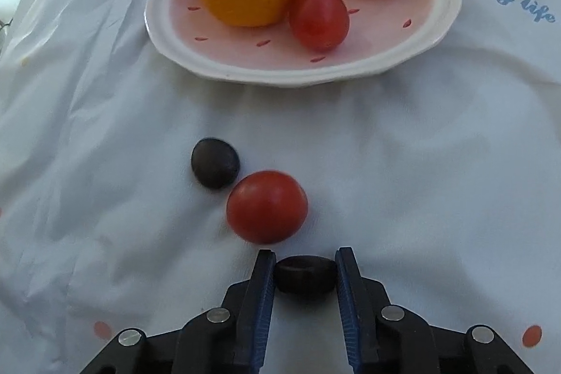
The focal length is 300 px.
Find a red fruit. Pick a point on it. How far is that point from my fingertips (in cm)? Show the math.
Where the fingertips would meet: at (308, 265), depth ~ 12.9 cm
Red fruit: at (267, 207), depth ~ 11.2 cm
Forward = object depth - fingertip depth = 11.2 - 12.9 = -1.7 cm
Right of the fingertips ~ -1.6 cm
Down from the fingertips ~ -2.7 cm
Straight-line distance = sqrt(forward**2 + right**2 + down**2) = sqrt((-1.7)**2 + (-1.6)**2 + (-2.7)**2) = 3.6 cm
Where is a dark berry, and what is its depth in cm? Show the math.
Pixel: (213, 159)
Edge pixels: (203, 185), (225, 142)
Apparent size = sqrt((225 - 203)**2 + (185 - 142)**2) = 48 px
Real size ~ 2.1 cm
Depth = focal length * real size / apparent size = 300 * 2.1 / 48 = 13.1 cm
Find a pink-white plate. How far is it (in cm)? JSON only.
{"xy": [396, 25], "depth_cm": 14.8}
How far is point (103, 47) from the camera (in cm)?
15.5
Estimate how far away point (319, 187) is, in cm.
12.9
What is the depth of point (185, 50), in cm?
13.7
